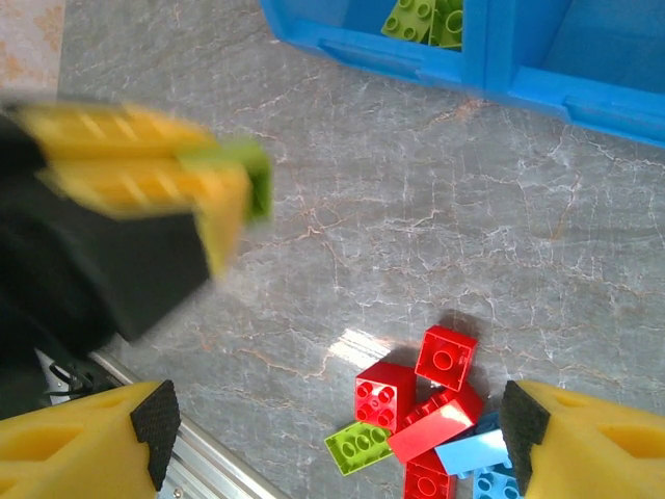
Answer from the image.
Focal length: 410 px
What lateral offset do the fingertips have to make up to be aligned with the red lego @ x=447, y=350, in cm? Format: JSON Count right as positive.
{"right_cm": 7.2}

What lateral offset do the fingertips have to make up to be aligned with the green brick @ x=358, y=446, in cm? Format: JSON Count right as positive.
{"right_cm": 1.7}

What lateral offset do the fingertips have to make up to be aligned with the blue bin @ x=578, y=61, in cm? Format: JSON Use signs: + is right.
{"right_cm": 14.0}

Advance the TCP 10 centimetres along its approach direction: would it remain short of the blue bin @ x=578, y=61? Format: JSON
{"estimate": true}

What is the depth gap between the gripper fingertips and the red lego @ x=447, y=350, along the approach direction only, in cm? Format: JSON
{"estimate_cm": 14.0}

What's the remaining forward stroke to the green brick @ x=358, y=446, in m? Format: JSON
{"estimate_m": 0.146}

